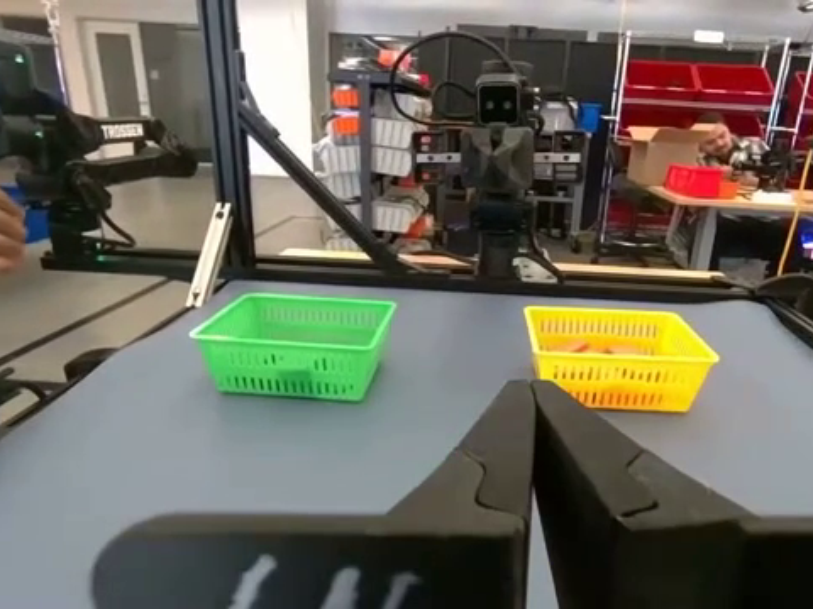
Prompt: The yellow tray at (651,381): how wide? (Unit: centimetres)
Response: 14.1 cm.

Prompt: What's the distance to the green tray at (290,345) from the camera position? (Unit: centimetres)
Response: 42.7 cm.

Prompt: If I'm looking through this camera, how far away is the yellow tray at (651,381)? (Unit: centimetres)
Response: 44.4 cm.

